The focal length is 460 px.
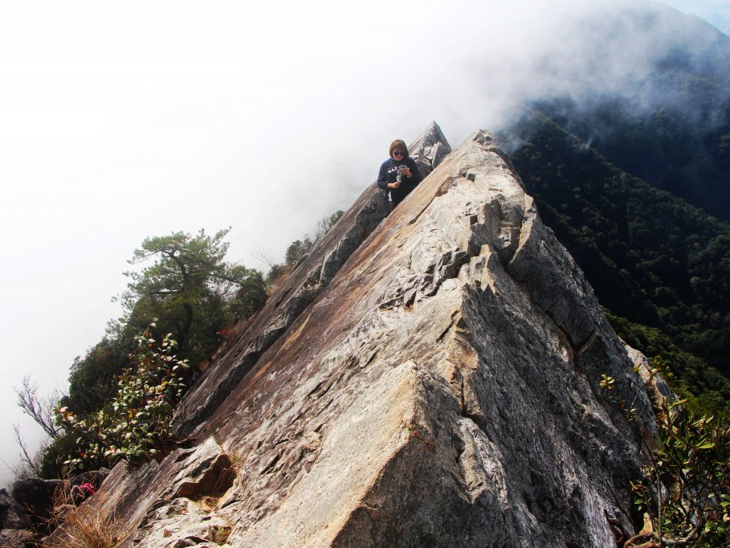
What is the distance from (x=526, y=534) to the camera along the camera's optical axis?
11.9 feet

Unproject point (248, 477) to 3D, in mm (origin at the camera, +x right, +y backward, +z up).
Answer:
(-1273, -5057, -2227)

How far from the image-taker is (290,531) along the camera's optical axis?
137 inches

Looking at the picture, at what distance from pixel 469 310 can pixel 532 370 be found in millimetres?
1177

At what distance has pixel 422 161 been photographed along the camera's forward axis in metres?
15.6

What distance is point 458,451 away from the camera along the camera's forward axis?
369 centimetres

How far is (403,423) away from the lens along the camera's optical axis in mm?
3461

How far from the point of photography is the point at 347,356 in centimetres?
565

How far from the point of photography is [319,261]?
13060 millimetres

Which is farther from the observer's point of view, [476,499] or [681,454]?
[681,454]

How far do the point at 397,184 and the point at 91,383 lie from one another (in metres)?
20.6

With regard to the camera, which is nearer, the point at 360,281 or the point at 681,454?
the point at 681,454

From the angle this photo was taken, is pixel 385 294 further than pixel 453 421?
Yes

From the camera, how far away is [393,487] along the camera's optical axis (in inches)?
127

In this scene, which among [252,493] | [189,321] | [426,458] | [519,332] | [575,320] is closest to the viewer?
[426,458]

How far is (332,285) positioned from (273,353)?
1738 millimetres

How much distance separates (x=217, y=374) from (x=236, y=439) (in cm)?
546

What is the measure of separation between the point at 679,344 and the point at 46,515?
85.3 metres

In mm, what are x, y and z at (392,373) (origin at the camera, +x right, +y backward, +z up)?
(257, -4310, -927)

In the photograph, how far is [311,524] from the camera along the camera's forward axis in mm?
3319

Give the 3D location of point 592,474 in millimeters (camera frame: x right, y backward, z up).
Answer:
(2507, -5054, -2207)

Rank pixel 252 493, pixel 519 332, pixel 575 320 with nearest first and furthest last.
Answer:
pixel 252 493, pixel 519 332, pixel 575 320

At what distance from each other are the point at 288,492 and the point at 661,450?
4.10m
